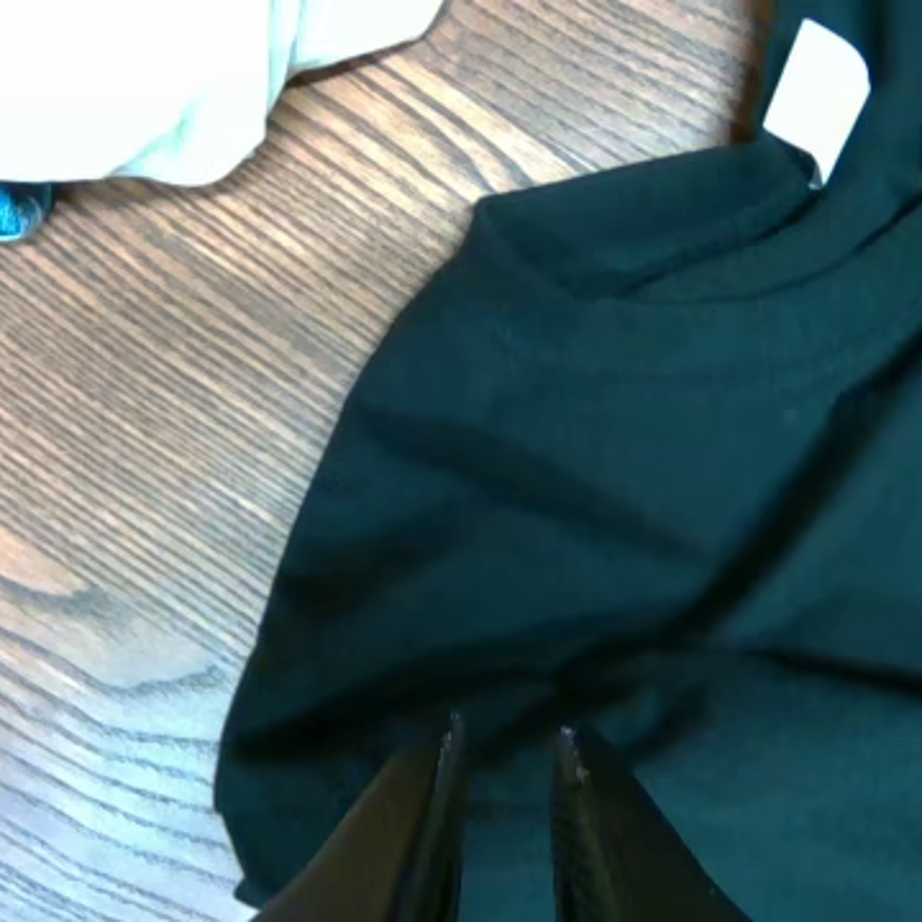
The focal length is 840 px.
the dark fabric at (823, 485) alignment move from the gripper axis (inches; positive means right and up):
3, -1
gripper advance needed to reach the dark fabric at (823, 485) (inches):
4
